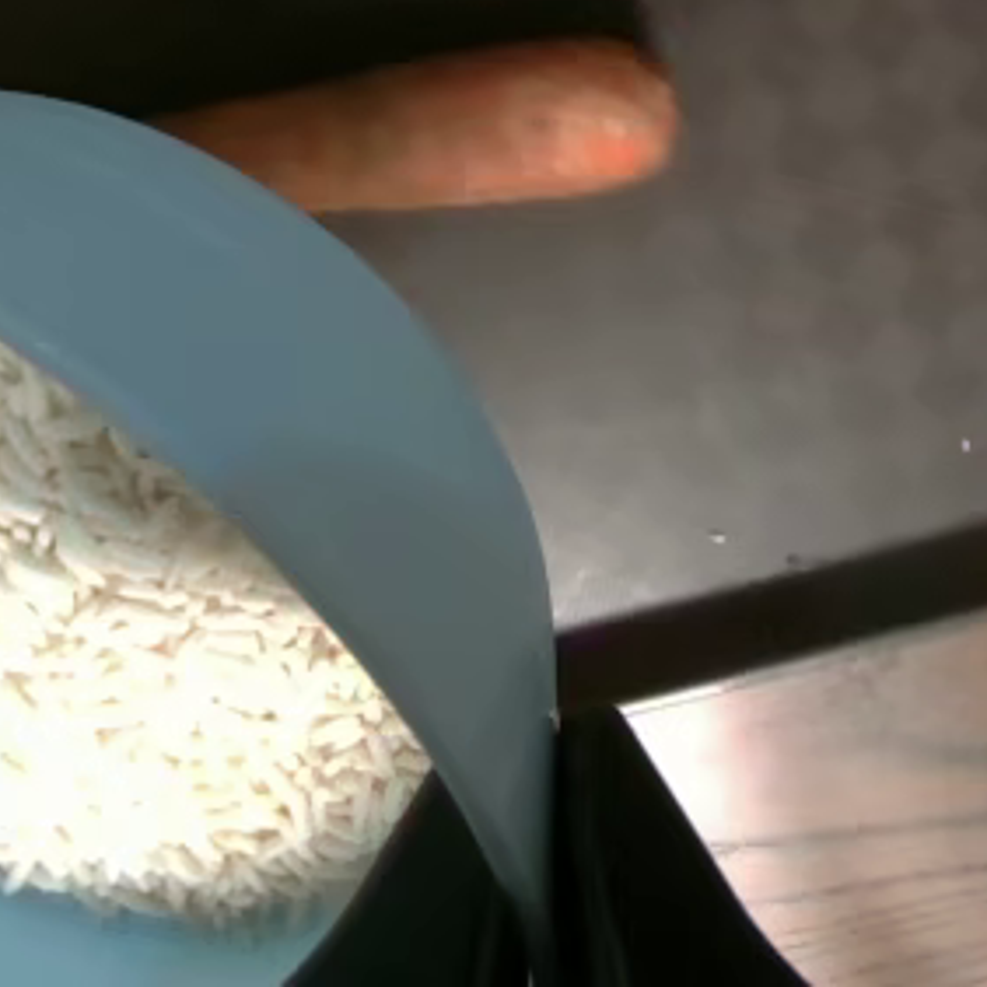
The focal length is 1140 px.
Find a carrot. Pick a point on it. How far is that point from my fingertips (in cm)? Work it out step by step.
Where the fingertips would meet: pixel (518, 762), depth ≈ 9.5 cm
Carrot: pixel (533, 117), depth ≈ 18.7 cm
Ahead = object depth - fingertip depth = 18.7 - 9.5 = 9.2 cm
Right of the fingertips ≈ 0.2 cm
Down from the fingertips ≈ -7.4 cm
Straight-line distance = sqrt(ahead^2 + right^2 + down^2) = sqrt(9.2^2 + 0.2^2 + (-7.4)^2) = 11.8 cm
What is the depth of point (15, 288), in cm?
6.6
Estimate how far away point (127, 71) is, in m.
0.21
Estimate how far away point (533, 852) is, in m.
0.07
